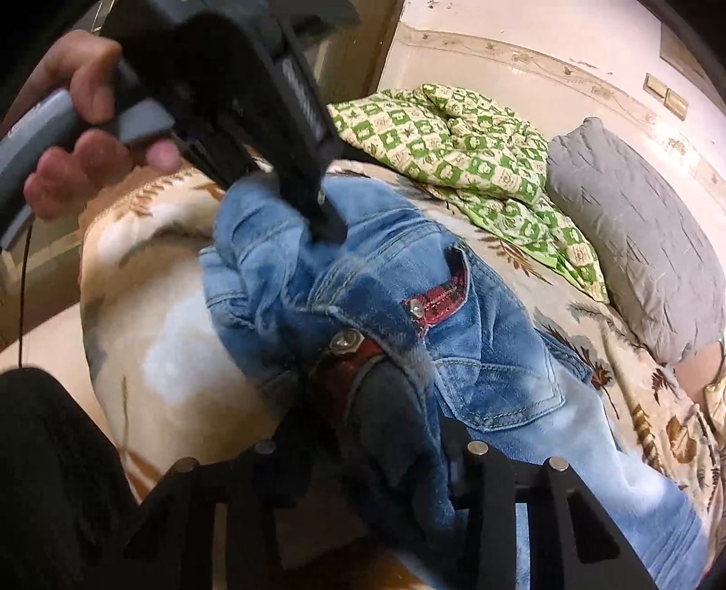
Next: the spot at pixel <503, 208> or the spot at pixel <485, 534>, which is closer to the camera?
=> spot at pixel <485, 534>
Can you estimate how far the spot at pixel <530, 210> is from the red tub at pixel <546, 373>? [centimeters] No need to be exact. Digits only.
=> Not found.
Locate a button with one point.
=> <347, 339>
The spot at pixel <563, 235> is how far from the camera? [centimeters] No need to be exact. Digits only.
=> 41
